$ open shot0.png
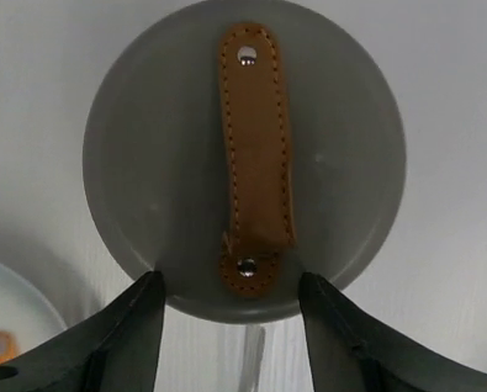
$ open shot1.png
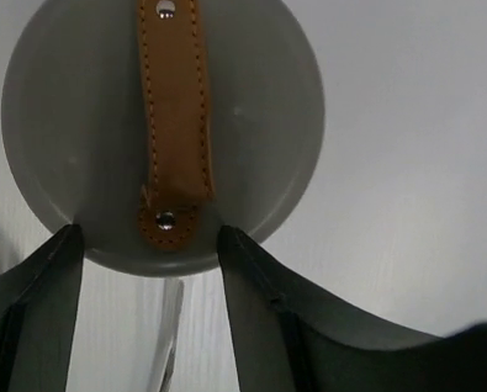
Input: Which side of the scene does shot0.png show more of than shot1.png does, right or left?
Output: left
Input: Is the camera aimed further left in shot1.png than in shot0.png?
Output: no
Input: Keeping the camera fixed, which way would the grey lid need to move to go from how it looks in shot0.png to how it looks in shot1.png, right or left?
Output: left
